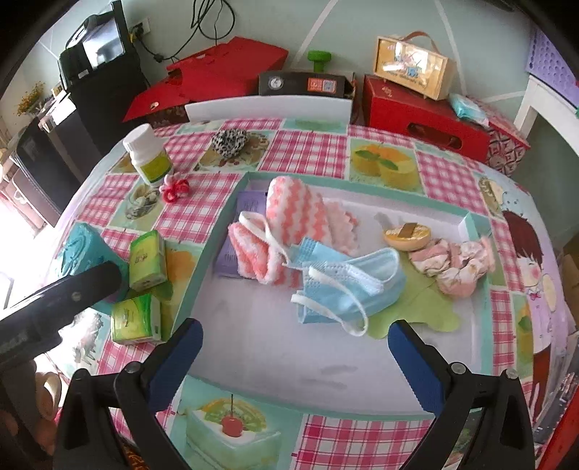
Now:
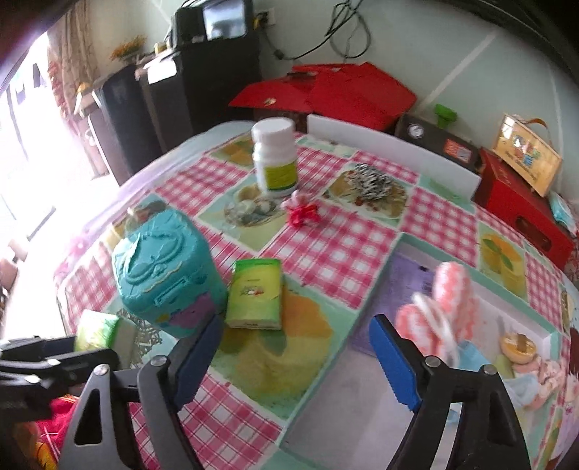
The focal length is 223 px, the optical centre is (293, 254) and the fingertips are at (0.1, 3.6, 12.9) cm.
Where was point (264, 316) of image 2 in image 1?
[148, 272]
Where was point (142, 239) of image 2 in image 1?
[65, 251]
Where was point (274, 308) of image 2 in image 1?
[155, 264]
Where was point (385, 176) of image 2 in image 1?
[237, 133]
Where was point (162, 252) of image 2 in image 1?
[75, 251]
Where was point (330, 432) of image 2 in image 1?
[215, 352]
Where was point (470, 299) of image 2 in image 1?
[315, 203]
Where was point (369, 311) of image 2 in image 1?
[220, 242]
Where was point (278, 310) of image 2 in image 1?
[160, 265]
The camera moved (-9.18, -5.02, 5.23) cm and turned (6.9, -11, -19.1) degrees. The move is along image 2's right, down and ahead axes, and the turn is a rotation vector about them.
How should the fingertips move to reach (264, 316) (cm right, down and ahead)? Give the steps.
In image 1: (148, 272)
Lens distortion: too large to triangulate
Estimated depth ~ 17.4 cm
Right of the camera ~ -2.4 cm
Down from the camera ~ 4.9 cm
Offset = (right, down, depth) - fingertips = (-2.4, 4.9, 17.4) - (0.1, 3.6, 12.9) = (-2.5, 1.3, 4.5) cm
Between the fingers? no
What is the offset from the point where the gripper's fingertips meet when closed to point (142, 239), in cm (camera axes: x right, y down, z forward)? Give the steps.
In image 1: (65, 251)
Lens distortion: too large to triangulate
Estimated depth ~ 14.4 cm
Right of the camera ~ -11.8 cm
Down from the camera ~ -1.2 cm
Offset = (right, down, depth) - fingertips = (-11.8, -1.2, 14.4) - (0.1, 3.6, 12.9) = (-11.9, -4.8, 1.5) cm
Between the fingers? no
